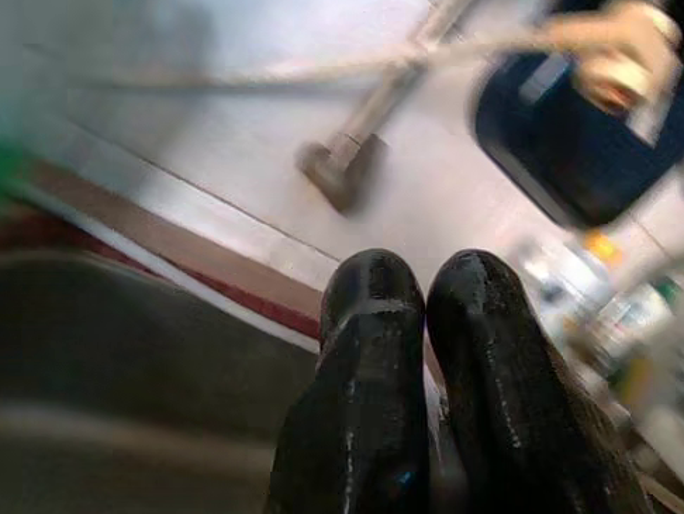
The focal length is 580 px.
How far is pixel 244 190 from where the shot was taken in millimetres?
487

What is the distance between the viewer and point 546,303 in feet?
1.749

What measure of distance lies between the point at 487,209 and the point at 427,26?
0.222 metres

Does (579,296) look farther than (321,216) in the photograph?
Yes

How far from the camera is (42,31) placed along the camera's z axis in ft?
0.686

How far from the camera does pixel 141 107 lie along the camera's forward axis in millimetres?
421

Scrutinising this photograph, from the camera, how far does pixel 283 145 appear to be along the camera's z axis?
476 mm

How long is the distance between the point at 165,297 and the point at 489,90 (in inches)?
12.90

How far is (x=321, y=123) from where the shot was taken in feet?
1.561

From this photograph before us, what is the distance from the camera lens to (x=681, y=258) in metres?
0.722

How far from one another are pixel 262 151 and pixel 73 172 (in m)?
0.140

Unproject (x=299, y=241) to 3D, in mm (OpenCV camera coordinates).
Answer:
(-40, -15, 536)

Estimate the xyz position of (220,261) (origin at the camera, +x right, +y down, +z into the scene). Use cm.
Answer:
(-10.0, 0.3, 47.9)

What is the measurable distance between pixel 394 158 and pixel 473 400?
0.468 m

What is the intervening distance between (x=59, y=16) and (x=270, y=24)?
0.763 feet

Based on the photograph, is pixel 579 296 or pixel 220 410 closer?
pixel 220 410

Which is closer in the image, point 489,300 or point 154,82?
point 489,300

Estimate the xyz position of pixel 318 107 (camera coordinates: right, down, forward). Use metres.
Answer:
(-0.019, -0.123, 0.467)

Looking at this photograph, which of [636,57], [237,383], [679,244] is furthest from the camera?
[679,244]

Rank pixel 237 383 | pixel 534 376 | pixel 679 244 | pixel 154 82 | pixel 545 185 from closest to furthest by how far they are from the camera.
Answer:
1. pixel 534 376
2. pixel 154 82
3. pixel 237 383
4. pixel 545 185
5. pixel 679 244

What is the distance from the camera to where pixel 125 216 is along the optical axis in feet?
1.424

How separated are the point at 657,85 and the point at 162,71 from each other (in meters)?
0.327

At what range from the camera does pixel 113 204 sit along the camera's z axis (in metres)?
0.434
